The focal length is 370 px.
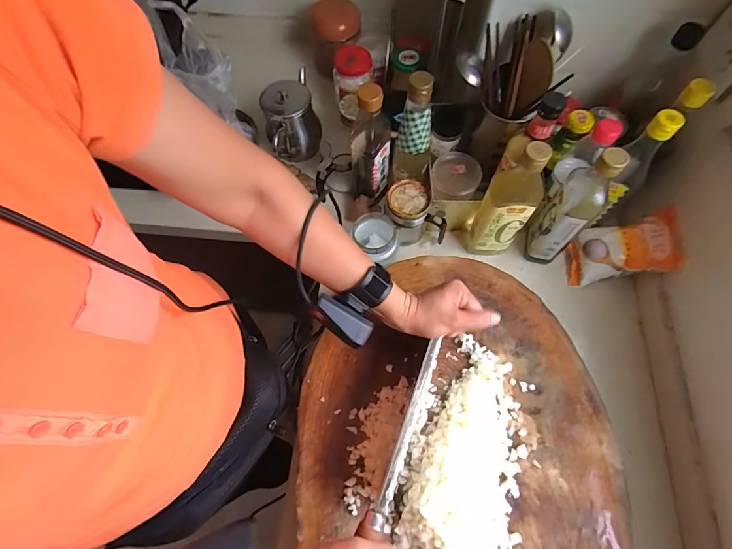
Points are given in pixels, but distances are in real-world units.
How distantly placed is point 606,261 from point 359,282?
0.46 m

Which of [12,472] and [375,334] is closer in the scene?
[12,472]

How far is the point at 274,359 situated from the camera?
0.50 m

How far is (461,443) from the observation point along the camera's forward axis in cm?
44.5

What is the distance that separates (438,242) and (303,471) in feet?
1.37

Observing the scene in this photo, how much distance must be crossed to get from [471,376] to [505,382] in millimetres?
51

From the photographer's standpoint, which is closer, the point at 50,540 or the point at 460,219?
the point at 50,540

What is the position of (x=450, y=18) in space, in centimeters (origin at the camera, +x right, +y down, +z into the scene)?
(15.9, -48.1, 70.3)

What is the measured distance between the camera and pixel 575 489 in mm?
452

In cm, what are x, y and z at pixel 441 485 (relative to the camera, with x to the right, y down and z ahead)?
(8.5, 23.8, 42.1)

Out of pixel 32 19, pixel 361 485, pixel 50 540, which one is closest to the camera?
pixel 32 19

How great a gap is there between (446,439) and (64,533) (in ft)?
1.18

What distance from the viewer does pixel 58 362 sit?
0.641ft

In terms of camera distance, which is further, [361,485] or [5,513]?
[361,485]

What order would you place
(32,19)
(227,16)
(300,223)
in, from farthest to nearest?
1. (227,16)
2. (300,223)
3. (32,19)

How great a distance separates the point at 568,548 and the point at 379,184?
0.57 meters

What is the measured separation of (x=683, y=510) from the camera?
0.51 metres

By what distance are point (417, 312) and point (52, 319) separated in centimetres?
32.0

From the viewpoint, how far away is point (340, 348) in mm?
519

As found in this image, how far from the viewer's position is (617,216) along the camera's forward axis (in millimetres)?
674

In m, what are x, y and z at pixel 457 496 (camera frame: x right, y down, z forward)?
(0.103, 0.249, 0.420)

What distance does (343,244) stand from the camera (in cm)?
40.7

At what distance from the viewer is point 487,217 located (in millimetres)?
563
